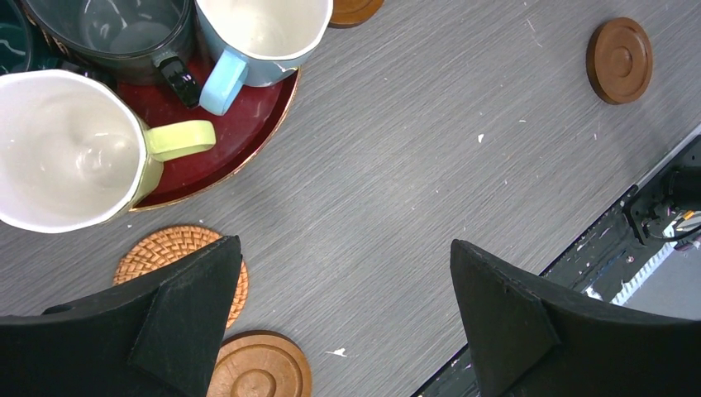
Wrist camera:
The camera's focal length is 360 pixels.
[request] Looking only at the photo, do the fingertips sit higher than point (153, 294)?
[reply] yes
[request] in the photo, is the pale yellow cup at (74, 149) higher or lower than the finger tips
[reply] higher
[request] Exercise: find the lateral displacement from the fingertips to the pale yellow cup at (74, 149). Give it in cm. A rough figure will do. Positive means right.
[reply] -20
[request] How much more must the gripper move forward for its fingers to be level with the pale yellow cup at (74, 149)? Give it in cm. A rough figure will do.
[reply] 11
